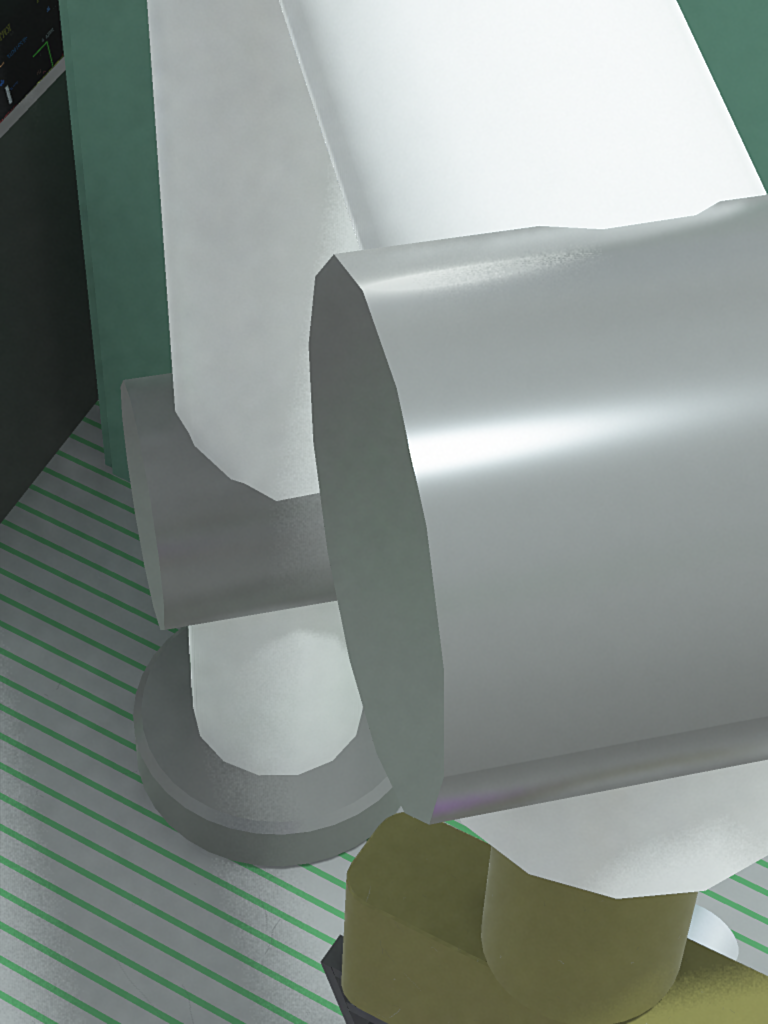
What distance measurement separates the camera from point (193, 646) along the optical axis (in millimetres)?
877

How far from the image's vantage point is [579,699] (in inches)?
12.80

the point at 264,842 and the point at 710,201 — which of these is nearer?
the point at 710,201

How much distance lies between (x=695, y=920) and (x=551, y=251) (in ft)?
1.088

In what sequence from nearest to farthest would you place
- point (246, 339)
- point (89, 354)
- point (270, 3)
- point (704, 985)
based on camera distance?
1. point (704, 985)
2. point (270, 3)
3. point (246, 339)
4. point (89, 354)

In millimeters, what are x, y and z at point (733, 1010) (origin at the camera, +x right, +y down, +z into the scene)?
(79, 112, 456)

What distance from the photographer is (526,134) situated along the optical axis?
0.366 metres

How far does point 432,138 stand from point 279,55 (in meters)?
0.261

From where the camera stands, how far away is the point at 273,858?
90.8 centimetres

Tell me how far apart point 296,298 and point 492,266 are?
0.365m

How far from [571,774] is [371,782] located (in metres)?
0.573

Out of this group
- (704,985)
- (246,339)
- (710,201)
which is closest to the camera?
(710,201)

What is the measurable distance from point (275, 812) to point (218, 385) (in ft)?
0.796

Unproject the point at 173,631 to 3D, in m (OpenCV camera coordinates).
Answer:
(-0.104, 0.059, 1.002)

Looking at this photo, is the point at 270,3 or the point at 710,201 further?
the point at 270,3

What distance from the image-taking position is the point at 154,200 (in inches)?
35.47

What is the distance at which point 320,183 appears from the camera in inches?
26.15

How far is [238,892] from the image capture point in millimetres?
908

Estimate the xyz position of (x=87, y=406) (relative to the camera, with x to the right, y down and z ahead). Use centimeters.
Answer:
(-16.0, -5.7, 109.3)

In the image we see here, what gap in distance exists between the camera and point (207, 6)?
0.616 meters

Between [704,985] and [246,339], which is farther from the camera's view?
[246,339]

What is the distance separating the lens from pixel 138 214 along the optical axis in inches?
35.96

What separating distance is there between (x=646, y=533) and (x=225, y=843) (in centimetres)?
61.6
